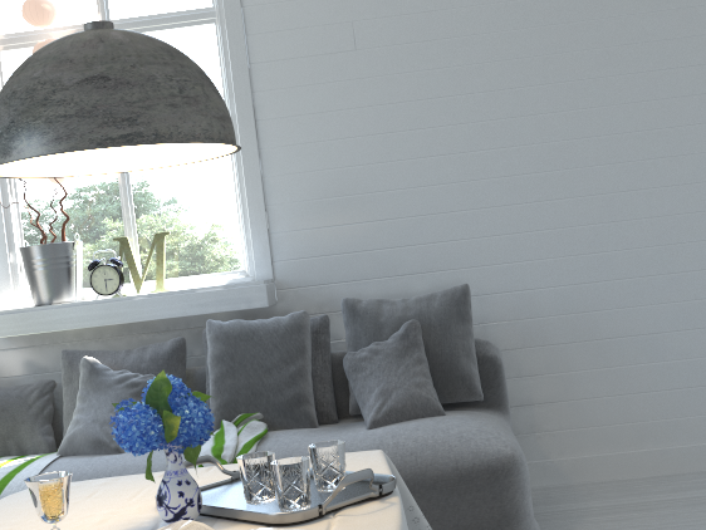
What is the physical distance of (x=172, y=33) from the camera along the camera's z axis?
591cm

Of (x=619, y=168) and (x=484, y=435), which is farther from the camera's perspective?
(x=619, y=168)

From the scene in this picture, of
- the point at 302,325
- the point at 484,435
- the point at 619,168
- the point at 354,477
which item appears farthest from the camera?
the point at 619,168

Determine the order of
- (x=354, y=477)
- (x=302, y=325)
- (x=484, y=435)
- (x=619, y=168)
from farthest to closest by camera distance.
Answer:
1. (x=619, y=168)
2. (x=302, y=325)
3. (x=484, y=435)
4. (x=354, y=477)

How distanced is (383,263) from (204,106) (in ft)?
10.9

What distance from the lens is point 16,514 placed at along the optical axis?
2991mm

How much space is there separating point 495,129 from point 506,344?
3.64 feet

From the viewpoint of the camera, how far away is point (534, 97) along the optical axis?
18.7ft

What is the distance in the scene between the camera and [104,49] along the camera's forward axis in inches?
96.8

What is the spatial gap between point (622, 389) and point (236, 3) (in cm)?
282

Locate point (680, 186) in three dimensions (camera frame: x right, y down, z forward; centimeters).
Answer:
(167, -40, 567)

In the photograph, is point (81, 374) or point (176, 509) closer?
point (176, 509)

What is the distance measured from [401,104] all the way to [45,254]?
1.96m

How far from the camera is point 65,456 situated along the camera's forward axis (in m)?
5.05

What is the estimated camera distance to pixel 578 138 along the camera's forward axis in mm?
5703

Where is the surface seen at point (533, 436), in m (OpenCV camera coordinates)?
(0.93, 0.89, 5.74)

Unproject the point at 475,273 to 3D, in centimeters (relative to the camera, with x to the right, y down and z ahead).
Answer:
(63, 4, 575)

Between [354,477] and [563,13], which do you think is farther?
[563,13]

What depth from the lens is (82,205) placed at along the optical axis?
5957 millimetres

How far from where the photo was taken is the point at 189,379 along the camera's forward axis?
17.9 feet

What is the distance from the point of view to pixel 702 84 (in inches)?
223

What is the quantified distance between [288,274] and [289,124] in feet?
2.55

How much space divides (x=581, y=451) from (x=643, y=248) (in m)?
1.10
